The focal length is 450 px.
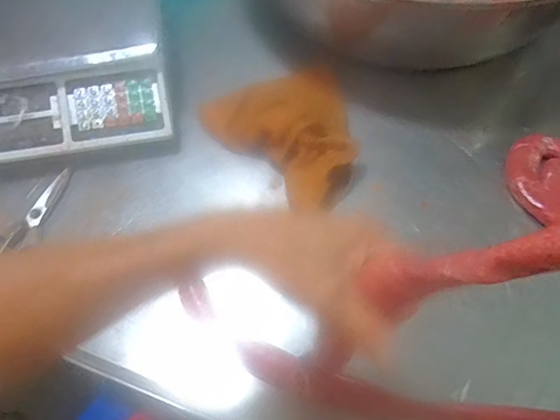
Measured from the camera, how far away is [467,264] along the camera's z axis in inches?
8.76

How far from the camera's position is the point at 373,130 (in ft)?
2.097

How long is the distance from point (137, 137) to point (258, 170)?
0.566 ft

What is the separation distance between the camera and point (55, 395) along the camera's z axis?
1.173 metres

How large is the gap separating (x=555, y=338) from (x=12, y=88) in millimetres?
739

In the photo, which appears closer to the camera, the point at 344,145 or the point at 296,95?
the point at 344,145

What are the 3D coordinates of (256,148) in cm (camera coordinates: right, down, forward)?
(-3.1, -8.4, 61.2)

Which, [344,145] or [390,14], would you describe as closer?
[344,145]

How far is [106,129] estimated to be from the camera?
2.004 feet

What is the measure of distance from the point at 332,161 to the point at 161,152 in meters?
0.244

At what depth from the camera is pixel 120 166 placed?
62.8cm

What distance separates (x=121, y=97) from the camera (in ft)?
2.009

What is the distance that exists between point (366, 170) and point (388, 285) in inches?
14.41

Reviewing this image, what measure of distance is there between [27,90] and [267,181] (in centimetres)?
34.5

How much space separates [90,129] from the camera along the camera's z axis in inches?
23.91

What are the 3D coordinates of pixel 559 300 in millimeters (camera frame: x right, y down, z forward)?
(322, 104, 514)

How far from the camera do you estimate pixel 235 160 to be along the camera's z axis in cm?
61.8

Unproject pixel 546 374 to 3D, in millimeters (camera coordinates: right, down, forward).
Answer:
(284, 175, 476)

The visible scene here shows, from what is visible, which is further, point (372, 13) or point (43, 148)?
point (372, 13)

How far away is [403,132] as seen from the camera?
0.647m

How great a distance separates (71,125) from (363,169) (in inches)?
15.58
